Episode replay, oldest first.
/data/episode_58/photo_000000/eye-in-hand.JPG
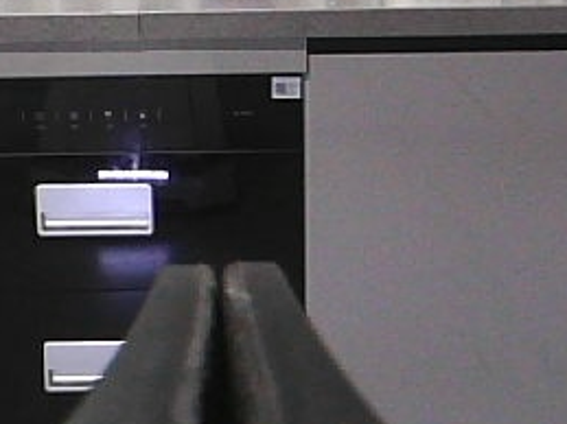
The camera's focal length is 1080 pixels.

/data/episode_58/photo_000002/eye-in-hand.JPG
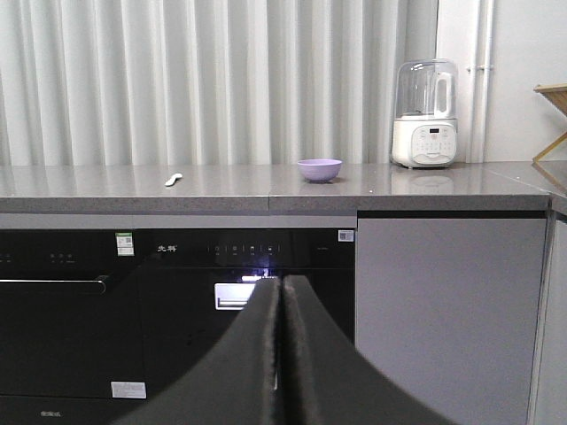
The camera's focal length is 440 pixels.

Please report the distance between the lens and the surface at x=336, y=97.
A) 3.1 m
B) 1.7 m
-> B)
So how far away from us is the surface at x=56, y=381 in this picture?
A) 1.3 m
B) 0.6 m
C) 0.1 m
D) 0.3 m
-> A)
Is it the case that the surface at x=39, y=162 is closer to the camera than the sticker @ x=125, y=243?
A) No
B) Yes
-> A)
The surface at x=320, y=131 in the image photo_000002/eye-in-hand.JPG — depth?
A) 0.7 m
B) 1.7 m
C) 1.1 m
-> B)
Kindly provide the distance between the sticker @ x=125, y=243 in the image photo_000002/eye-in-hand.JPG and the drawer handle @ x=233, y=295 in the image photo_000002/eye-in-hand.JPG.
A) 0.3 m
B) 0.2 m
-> A)
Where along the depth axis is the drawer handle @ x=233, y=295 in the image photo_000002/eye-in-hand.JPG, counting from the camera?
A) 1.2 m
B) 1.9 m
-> A)
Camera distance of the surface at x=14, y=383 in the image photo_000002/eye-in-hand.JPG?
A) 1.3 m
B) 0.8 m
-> A)
